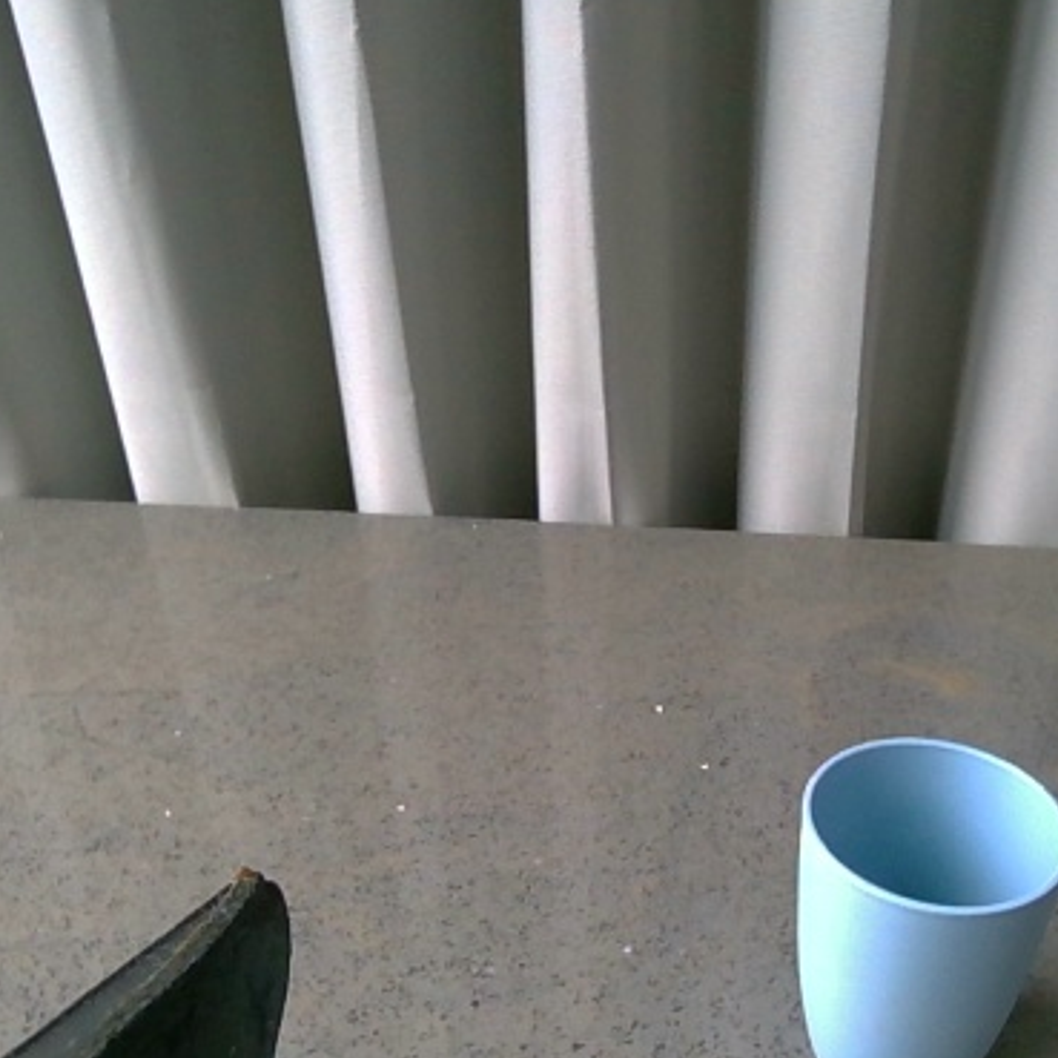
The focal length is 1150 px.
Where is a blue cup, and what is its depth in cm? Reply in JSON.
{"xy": [936, 850], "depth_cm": 37.9}
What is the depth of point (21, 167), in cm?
67.7
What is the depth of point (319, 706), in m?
0.566
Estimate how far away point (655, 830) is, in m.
0.487
